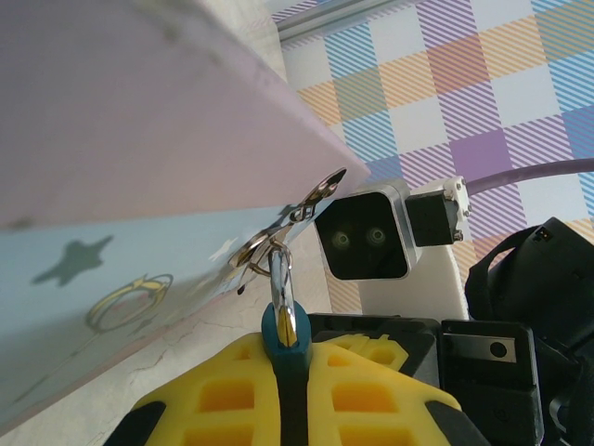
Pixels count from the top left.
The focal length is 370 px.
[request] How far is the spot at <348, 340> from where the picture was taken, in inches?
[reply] 6.1
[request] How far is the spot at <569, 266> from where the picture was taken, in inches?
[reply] 7.3
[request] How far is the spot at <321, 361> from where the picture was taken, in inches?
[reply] 3.1
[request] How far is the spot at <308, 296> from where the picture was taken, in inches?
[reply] 19.5
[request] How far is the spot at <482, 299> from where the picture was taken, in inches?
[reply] 8.3
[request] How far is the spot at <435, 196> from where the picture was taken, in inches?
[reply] 6.2
